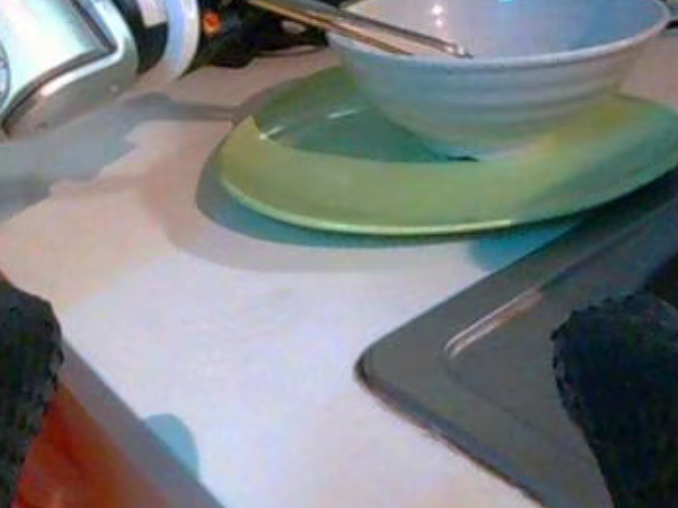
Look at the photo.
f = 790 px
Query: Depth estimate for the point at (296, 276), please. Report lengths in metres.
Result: ~0.321 metres
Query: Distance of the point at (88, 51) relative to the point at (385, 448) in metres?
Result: ~0.166 metres
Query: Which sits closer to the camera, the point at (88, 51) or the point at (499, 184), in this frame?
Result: the point at (88, 51)
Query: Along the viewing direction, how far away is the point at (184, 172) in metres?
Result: ~0.429 metres
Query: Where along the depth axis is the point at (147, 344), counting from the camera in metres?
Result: ~0.292 metres
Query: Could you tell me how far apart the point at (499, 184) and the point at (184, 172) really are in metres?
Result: ~0.170 metres
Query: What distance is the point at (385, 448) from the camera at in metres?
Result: ~0.235 metres
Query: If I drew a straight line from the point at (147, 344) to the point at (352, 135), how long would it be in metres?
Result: ~0.191 metres
